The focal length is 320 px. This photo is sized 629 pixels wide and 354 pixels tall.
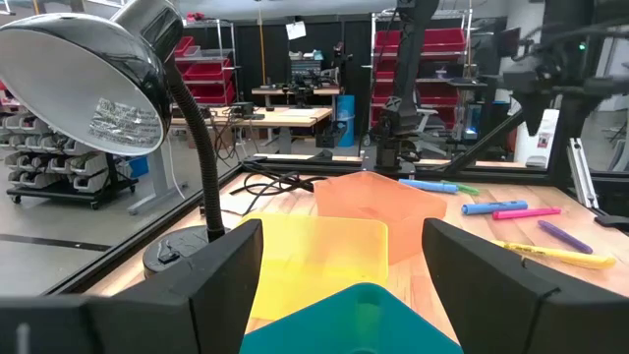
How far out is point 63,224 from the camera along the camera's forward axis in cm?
250.2

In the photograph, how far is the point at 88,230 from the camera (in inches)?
94.79

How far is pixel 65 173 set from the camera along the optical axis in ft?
9.12

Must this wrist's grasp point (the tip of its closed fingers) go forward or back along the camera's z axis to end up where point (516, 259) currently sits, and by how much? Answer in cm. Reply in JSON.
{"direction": "back", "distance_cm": 3.5}

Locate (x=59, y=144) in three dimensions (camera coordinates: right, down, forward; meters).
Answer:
(-2.139, -0.300, 2.615)

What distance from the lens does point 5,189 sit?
287.6 cm

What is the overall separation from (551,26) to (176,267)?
57.0 centimetres

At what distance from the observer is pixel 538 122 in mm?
528

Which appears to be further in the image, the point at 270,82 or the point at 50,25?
the point at 270,82

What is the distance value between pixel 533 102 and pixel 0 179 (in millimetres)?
4055

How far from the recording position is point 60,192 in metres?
2.80

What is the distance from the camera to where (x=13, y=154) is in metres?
2.74

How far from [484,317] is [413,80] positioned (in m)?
0.66

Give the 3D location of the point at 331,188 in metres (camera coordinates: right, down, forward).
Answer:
(0.025, 0.014, 0.557)

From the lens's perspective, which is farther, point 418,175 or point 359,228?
point 418,175

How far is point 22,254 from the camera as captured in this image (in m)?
2.10

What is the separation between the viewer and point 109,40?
238 millimetres

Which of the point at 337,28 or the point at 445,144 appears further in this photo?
the point at 337,28

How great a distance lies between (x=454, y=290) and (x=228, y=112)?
2.29 meters

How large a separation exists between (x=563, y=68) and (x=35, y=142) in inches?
137.09

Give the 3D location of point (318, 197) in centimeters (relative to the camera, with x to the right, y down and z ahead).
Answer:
(0.3, 2.8, 53.4)

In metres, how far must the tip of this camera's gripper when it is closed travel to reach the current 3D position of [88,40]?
0.24

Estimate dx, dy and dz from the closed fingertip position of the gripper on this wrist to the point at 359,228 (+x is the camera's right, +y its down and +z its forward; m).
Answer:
(0.043, 0.042, 0.294)

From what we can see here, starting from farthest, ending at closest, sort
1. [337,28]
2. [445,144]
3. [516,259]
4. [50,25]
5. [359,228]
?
[337,28] → [445,144] → [359,228] → [50,25] → [516,259]

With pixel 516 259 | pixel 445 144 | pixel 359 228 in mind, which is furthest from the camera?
pixel 445 144

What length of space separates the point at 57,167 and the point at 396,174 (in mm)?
3098

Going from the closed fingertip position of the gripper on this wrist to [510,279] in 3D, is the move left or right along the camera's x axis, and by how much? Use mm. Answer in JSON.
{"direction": "right", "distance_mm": 30}
